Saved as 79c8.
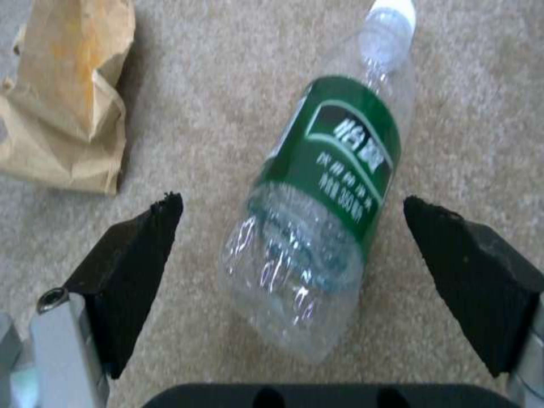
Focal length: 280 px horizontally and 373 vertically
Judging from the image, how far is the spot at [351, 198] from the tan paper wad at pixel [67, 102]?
198 millimeters

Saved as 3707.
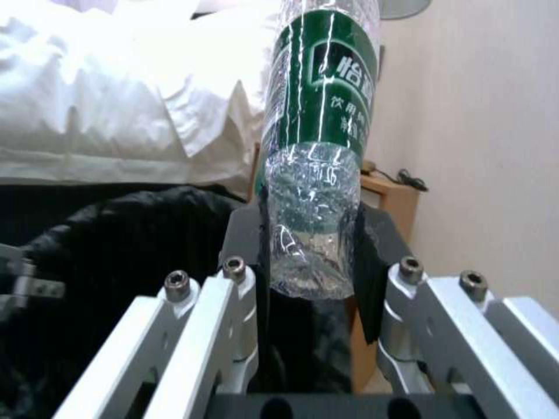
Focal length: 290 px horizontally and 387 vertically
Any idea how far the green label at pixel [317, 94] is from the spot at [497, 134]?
927 millimeters

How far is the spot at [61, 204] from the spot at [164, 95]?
266 millimeters

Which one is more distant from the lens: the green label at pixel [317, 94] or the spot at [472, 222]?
the spot at [472, 222]

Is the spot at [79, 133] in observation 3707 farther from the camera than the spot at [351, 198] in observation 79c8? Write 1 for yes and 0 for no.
1

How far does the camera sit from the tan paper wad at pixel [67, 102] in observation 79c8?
190 millimeters

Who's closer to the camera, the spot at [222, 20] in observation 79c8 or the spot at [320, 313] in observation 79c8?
the spot at [320, 313] in observation 79c8

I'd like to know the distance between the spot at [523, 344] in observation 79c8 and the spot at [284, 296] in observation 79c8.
73 millimeters

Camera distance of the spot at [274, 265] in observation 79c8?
111 millimeters

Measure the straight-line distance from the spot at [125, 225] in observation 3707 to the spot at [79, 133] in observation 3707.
336 millimeters

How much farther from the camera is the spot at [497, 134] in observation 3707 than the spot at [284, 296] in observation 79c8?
693 millimeters

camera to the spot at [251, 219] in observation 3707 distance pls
105 millimeters

